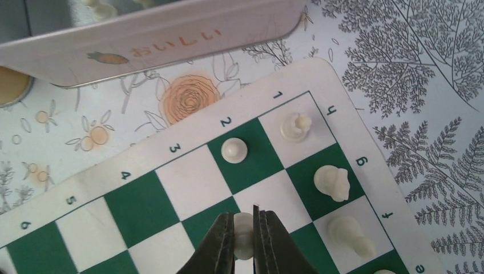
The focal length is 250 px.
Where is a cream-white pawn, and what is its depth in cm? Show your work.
Position in the image: (243, 230)
Edges: (243, 212), (243, 260)
Apparent size = 260 - 212 = 48 px
Actual size ≈ 2.0 cm
Depth = focal length × actual size / apparent size = 250 × 2.0 / 48 = 10.4 cm
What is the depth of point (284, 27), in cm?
15.0
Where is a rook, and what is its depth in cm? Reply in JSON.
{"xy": [297, 126], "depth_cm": 13.1}
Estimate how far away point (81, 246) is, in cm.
15.5
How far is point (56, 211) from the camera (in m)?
0.157
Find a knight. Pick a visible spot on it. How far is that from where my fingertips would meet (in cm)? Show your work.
Where the fingertips would meet: pixel (248, 226), depth ≈ 9.5 cm
Knight: pixel (333, 182), depth ≈ 13.2 cm
Ahead = object depth - fingertip depth = 13.2 - 9.5 = 3.7 cm
Right of the fingertips ≈ 4.7 cm
Down from the fingertips ≈ -1.0 cm
Total distance = √(ahead² + right² + down²) = √(3.7² + 4.7² + (-1.0)²) = 6.1 cm
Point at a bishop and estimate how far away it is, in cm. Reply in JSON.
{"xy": [350, 235], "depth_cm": 13.7}
